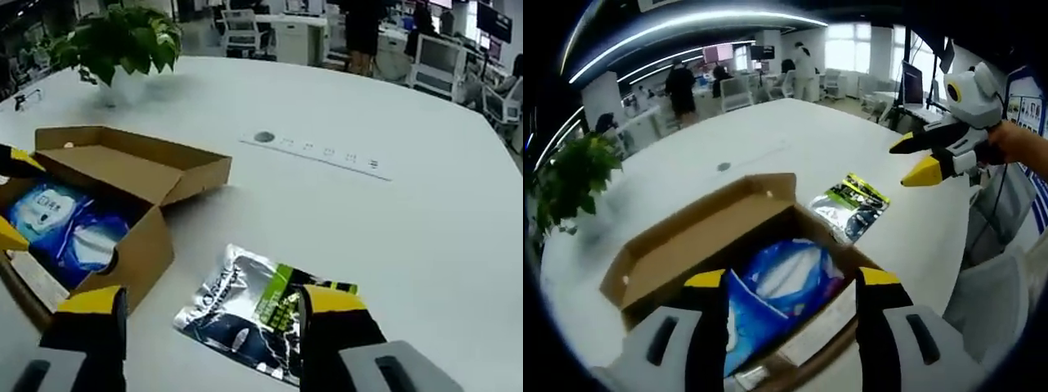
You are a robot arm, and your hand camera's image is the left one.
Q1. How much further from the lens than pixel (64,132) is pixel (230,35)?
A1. Around 256.7cm.

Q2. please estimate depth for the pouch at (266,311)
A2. Around 25.0cm.

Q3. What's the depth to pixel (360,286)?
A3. Around 27.4cm.

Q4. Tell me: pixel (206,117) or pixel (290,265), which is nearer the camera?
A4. Pixel (290,265).

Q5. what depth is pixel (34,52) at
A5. Around 352.1cm.

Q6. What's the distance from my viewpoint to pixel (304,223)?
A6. Around 34.4cm.

